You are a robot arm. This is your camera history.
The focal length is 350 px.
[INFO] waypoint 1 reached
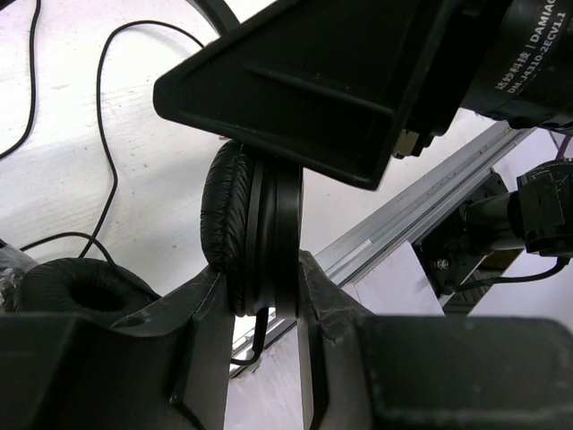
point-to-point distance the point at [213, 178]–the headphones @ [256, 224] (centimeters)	2.2
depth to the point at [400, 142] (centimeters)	13.0
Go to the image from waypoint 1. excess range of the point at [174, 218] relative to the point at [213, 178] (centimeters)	15.5
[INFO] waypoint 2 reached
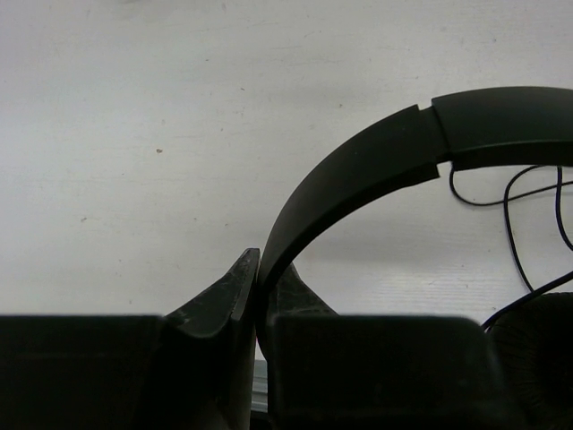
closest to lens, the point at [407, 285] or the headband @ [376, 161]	headband @ [376, 161]
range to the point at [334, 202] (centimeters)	7.7
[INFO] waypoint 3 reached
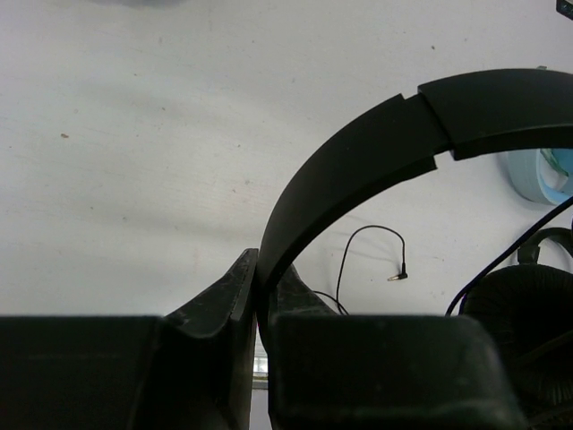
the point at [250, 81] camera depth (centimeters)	43.9
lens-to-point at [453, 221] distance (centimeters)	53.3
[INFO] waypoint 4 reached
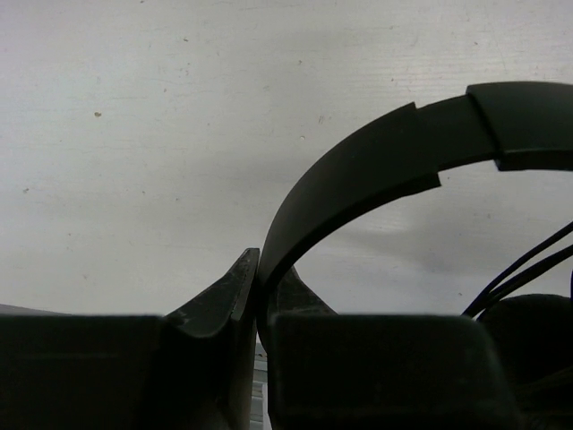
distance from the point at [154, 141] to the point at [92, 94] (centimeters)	7.1
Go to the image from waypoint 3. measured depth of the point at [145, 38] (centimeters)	40.0
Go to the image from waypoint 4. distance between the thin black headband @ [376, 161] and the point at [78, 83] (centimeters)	32.8
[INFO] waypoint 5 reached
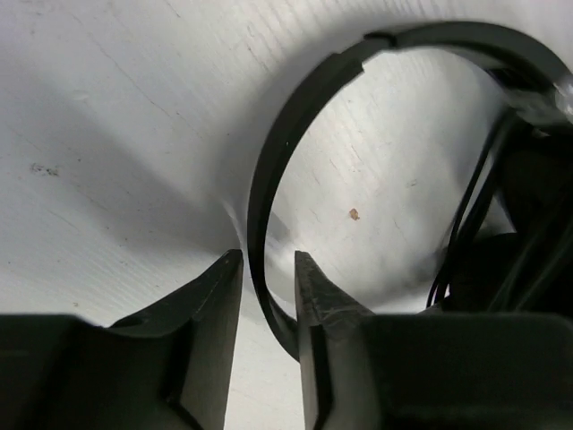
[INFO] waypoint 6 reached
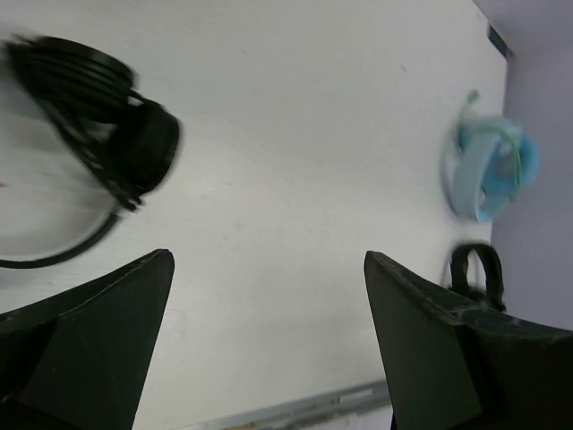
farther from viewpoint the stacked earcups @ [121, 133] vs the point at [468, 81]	point at [468, 81]
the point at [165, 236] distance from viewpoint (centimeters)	32.3
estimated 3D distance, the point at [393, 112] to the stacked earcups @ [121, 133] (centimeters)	41.2
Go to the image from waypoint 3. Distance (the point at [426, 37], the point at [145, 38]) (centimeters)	41.6
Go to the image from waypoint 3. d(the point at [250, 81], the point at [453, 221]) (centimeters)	36.2
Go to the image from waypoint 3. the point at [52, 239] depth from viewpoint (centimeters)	35.4
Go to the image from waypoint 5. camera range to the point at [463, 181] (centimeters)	16.3
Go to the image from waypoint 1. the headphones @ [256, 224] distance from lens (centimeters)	11.2
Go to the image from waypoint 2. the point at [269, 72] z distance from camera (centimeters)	32.9
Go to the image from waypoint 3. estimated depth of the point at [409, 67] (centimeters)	52.7
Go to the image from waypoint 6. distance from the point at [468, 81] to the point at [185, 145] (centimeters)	60.5
